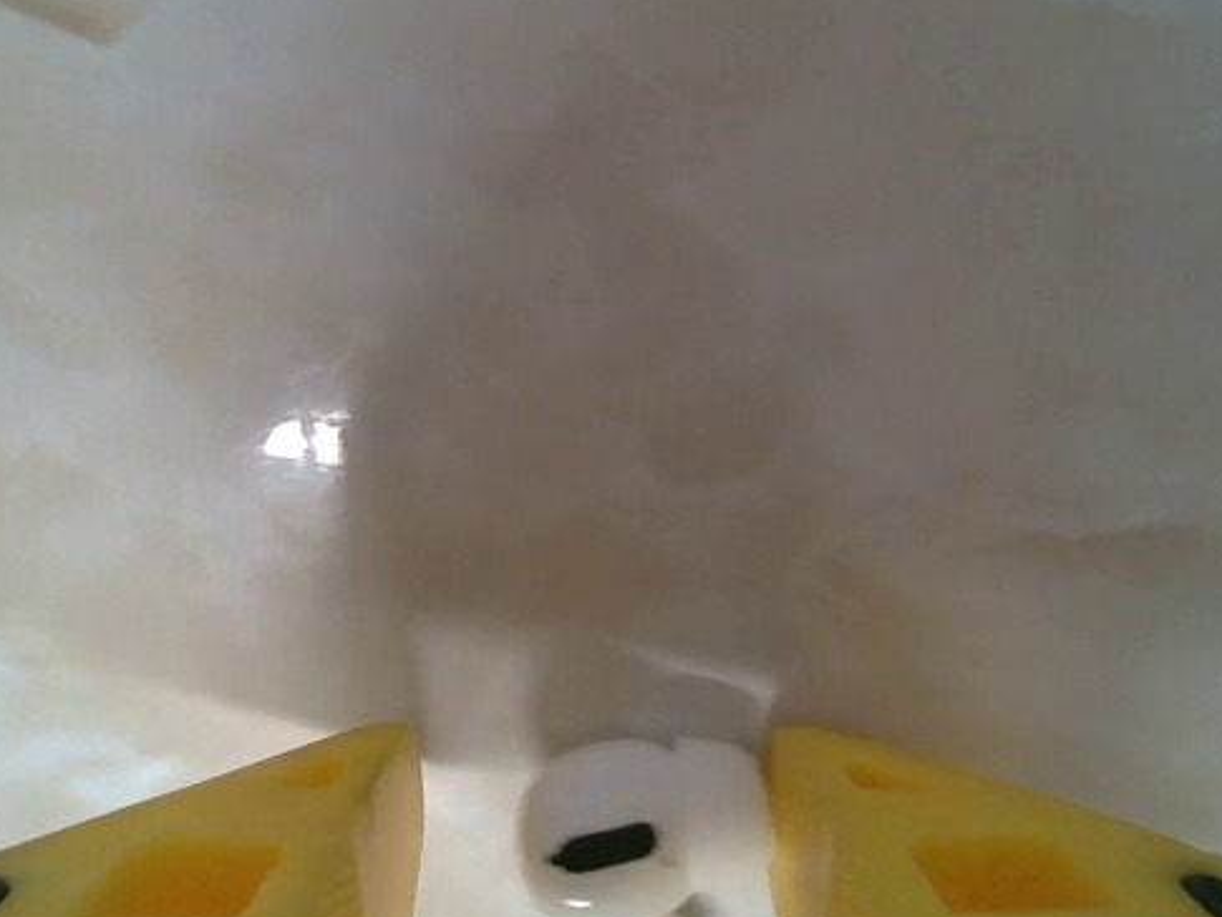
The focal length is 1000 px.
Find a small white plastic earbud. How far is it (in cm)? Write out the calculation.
Pixel: (631, 822)
Endpoints: (539, 777), (713, 878)
Span in the image = √((713 - 539)² + (878 - 777)²) = 201 px
Actual span ≈ 1.8 cm
Distance = focal length · actual span / span in the image = 1000 · 1.8 / 201 = 9.0 cm
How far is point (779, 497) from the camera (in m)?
0.080
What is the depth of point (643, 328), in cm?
7.6
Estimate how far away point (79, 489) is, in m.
0.091
